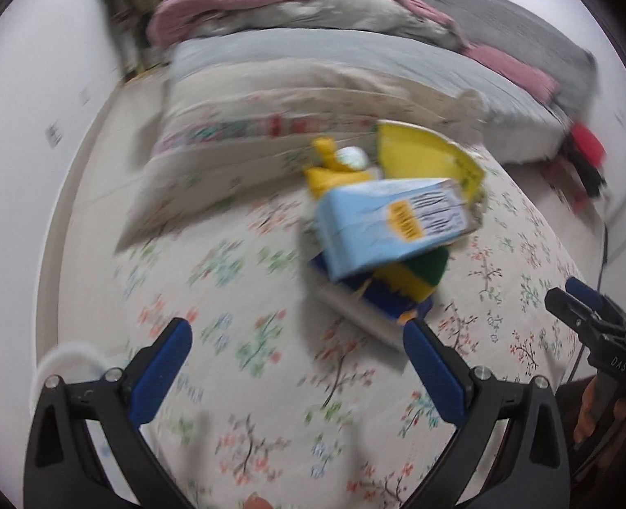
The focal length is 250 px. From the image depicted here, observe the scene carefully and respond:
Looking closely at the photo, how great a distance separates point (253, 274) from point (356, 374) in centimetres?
11.9

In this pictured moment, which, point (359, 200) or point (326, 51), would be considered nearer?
point (359, 200)

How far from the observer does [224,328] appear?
18.5cm

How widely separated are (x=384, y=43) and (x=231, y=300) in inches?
30.42

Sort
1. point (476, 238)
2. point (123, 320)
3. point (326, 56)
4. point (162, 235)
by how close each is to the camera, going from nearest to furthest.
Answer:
point (123, 320) → point (162, 235) → point (476, 238) → point (326, 56)

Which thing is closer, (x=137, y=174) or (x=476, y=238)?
(x=476, y=238)

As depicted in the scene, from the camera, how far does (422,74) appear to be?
343 millimetres

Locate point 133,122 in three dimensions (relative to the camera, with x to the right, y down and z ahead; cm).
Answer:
(-94.1, -70.1, 94.5)

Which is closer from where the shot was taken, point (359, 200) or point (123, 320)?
point (359, 200)

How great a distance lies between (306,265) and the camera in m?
0.22

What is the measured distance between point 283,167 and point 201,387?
0.706 feet

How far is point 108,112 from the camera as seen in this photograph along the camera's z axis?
102.6 cm

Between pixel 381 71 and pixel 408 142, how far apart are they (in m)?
0.13

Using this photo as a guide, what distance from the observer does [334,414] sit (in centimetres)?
15.9

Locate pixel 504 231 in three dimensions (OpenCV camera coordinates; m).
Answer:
(0.264, -0.029, 0.272)

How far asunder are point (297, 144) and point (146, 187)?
155mm

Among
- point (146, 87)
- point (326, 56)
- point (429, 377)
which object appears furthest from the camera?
point (146, 87)

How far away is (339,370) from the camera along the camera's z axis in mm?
177

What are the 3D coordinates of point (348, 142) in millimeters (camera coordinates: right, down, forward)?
(42, -128, 269)

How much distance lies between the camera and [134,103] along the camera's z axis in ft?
3.62

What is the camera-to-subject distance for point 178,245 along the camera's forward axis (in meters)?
0.22

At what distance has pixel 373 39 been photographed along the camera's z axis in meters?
0.54

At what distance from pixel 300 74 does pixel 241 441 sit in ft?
1.09
